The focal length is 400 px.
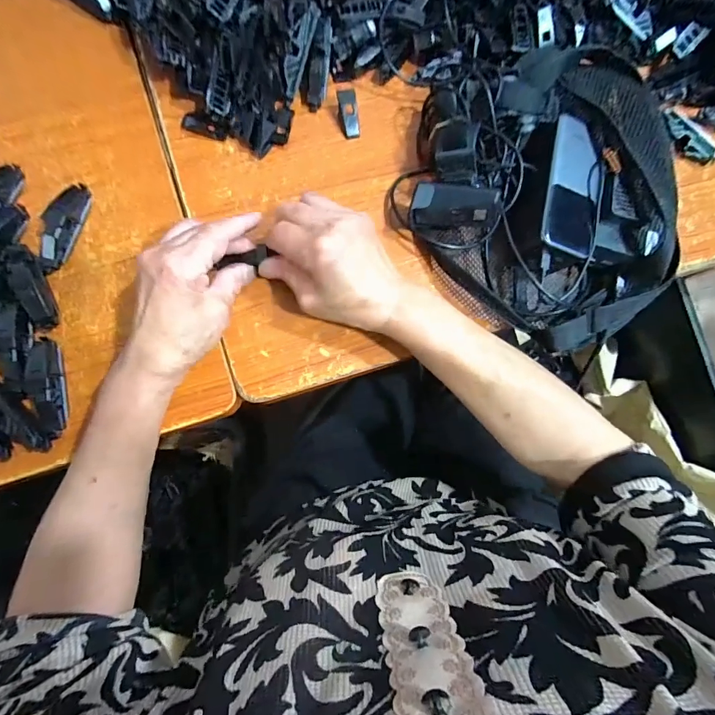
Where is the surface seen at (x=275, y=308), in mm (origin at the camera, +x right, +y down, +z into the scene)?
(-74, -43, 361)

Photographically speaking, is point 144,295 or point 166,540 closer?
point 144,295

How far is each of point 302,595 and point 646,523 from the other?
214mm

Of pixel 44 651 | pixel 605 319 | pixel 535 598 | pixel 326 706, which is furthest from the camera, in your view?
pixel 605 319

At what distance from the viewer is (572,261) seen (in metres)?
0.364

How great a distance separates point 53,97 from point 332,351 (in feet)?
1.171

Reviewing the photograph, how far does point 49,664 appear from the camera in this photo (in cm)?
23.1

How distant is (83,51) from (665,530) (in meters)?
0.614

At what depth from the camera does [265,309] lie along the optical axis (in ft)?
1.182

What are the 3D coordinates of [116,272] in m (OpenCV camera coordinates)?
(-0.213, -0.074, 0.356)

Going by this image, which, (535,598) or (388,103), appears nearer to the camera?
(535,598)

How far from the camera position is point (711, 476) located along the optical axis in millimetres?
729

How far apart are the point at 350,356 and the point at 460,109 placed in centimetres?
24.4

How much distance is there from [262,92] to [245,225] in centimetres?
15.1

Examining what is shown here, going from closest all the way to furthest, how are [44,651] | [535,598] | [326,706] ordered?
[326,706] → [535,598] → [44,651]

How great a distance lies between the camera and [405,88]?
425 millimetres

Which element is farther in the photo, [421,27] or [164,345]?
[421,27]

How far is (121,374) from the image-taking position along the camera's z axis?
286 mm

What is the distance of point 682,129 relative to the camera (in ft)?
1.411

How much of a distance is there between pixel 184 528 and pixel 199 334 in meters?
0.593

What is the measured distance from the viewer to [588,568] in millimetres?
237

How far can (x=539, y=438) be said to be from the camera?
0.308m

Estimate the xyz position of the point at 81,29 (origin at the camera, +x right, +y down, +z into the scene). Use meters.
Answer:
(-0.264, -0.313, 0.396)
